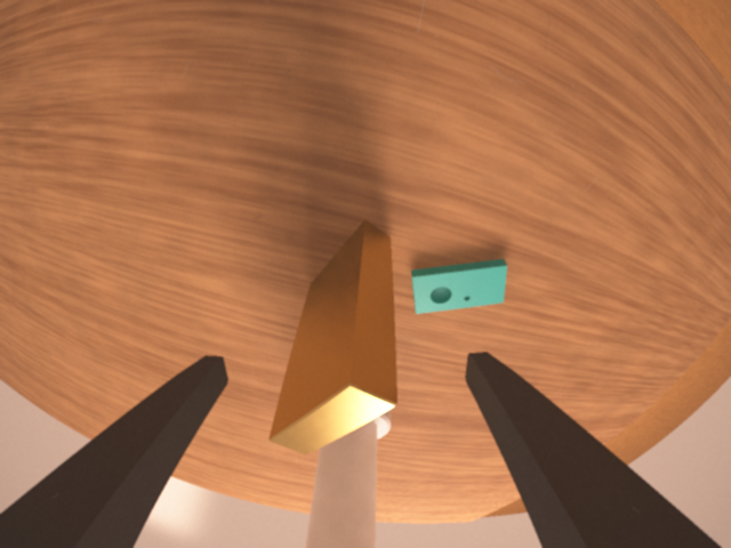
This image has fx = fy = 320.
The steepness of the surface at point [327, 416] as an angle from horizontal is 0 deg.
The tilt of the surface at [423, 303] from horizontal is 0 deg.
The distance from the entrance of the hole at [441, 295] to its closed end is 0.5 cm.
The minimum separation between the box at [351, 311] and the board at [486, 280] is 2.9 cm.
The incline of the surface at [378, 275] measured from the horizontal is 90 deg.
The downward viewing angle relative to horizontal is 55 deg.
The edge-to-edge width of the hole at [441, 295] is 1.6 cm.
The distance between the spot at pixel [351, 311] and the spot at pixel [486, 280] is 12.6 cm.
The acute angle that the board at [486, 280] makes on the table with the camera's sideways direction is 10 deg.
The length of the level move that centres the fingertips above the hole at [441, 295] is 7.3 cm.
